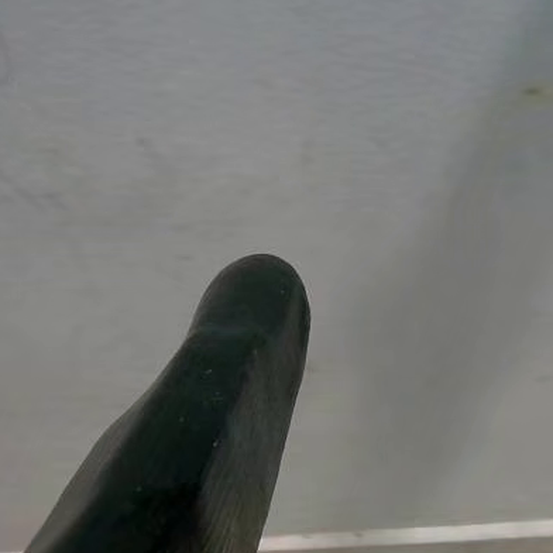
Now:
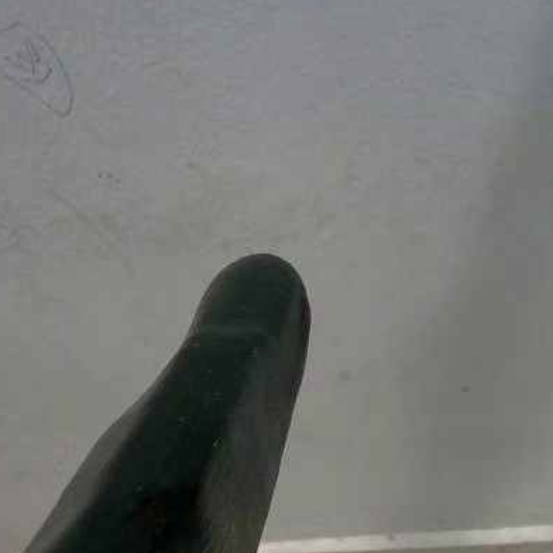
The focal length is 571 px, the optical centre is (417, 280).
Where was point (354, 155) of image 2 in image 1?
[311, 135]
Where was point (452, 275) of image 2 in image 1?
[413, 263]
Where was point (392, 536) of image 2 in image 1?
[359, 533]
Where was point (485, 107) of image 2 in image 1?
[445, 87]
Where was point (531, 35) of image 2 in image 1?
[490, 13]
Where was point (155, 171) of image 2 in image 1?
[103, 147]
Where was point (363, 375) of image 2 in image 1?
[324, 366]
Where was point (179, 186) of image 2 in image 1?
[129, 164]
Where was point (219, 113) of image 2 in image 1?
[168, 87]
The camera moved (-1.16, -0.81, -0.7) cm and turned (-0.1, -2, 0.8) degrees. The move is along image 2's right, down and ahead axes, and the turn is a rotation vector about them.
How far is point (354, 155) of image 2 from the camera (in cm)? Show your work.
Same point in image 1: (311, 135)
Lens distortion: small
With the camera's turn undone = (311, 135) rotated by (0.1, 2, -0.8) degrees = (329, 136)
Disparity in x = 329 - 354 = -25 px
Pixels from centre = 329 - 417 = -88 px
Depth = (focal length * move right - pixels from centre * move ahead) / disparity = (571 * (-1.16) - (-88) * (-0.7)) / (-25) = (-662.36 - 61.6) / (-25) = -723.96 / (-25) = 29.0 cm
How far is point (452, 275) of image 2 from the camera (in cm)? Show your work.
Same point in image 1: (413, 263)
Lens distortion: small
With the camera's turn undone = (413, 263) rotated by (0.1, 2, -0.8) degrees = (433, 262)
Disparity in x = 433 - 452 = -19 px
Pixels from centre = 433 - 417 = 16 px
Depth = (focal length * move right - pixels from centre * move ahead) / disparity = (571 * (-1.16) - 16 * (-0.7)) / (-19) = (-662.36 - (-11.2)) / (-19) = -651.16 / (-19) = 34.3 cm
